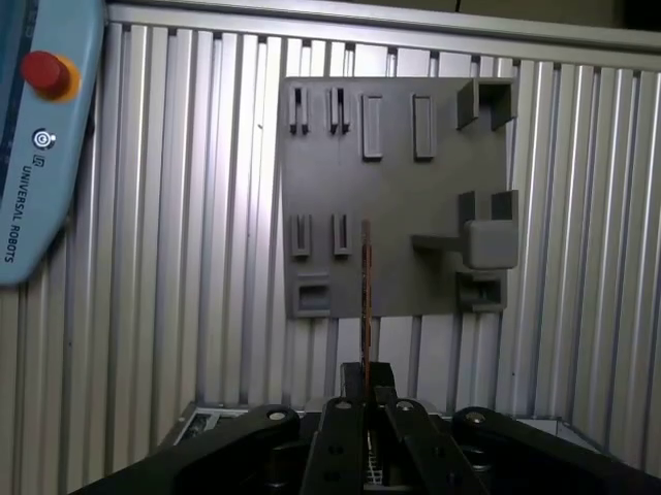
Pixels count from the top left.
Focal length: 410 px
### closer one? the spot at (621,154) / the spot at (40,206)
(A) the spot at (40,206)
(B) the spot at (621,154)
A

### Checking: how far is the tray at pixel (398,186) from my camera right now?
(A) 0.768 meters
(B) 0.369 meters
B

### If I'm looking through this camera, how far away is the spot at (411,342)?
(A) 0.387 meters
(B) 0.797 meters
A

